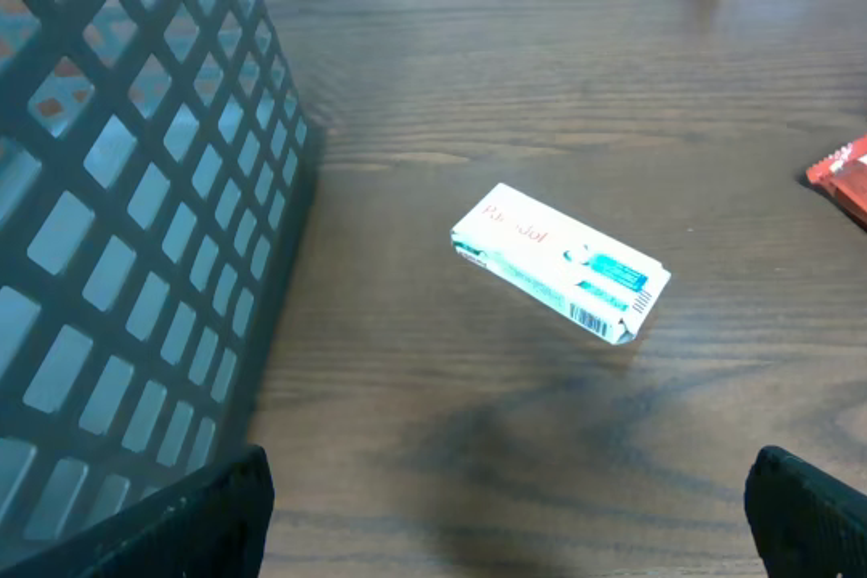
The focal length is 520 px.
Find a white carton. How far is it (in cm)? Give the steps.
Pixel: (594, 280)
Edge pixels: (535, 297), (579, 222)
Span in pixels = √((579 − 535)² + (297 − 222)²) = 87 px
Real span ≈ 5.4 cm
Depth = focal length × real span ÷ span in pixels = 520 × 5.4 ÷ 87 = 32.3 cm
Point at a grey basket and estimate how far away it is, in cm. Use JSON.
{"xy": [156, 138], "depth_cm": 20.3}
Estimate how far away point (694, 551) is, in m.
0.248
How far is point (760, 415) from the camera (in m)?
0.279
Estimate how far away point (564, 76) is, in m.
0.441
